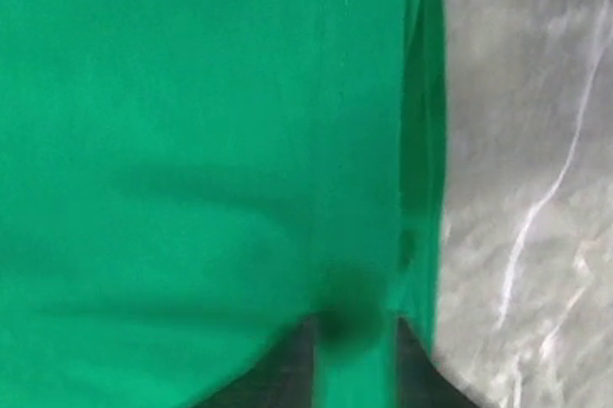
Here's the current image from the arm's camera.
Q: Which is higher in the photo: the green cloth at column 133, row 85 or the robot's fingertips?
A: the green cloth at column 133, row 85
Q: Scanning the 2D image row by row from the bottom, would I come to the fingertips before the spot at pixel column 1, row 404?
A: no
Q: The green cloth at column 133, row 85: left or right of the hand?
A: left
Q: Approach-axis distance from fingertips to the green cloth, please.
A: roughly 6.7 cm
